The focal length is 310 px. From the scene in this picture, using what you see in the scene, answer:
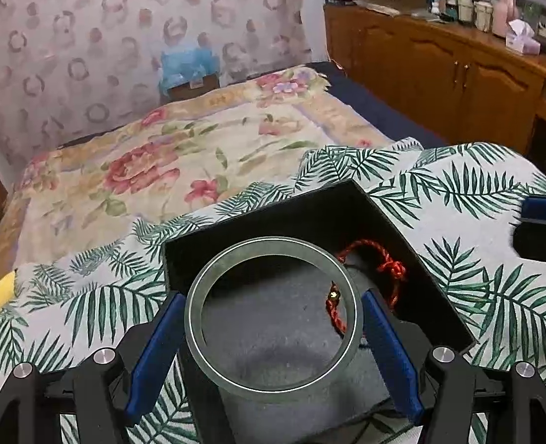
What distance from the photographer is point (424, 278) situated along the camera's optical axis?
0.142 m

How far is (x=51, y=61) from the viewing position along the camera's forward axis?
1.260m

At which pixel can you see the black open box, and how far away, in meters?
(379, 216), 0.171 meters

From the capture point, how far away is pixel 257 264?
209mm

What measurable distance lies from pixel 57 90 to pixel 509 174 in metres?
2.072

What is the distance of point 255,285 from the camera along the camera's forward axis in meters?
0.209

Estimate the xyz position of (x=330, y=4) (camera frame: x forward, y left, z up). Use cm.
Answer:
(164.6, -38.4, 145.9)

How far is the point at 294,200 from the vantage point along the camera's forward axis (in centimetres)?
18.8

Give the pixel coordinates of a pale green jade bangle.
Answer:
(273, 313)

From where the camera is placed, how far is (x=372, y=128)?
0.880 meters

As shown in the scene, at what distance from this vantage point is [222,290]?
20.7cm

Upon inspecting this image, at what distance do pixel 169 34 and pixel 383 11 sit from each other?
4.086 feet

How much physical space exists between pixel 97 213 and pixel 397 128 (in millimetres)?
936

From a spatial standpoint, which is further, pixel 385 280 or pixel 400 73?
pixel 400 73

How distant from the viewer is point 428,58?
3.830 ft

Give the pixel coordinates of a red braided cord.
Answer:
(386,265)

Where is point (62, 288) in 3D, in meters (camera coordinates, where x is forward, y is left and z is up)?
(0.486, 0.412, -0.132)

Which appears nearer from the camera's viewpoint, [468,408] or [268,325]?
[468,408]

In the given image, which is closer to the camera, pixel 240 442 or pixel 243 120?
pixel 240 442

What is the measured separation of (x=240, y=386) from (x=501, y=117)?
133.7 centimetres
